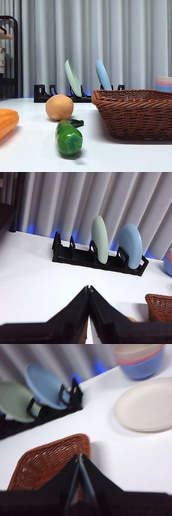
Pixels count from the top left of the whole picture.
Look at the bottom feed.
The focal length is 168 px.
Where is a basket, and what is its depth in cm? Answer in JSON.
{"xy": [50, 460], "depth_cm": 43.4}
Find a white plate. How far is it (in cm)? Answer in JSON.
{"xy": [155, 404], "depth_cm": 44.2}
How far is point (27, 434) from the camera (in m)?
0.654
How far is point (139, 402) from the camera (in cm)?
47.6
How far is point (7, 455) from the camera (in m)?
0.602
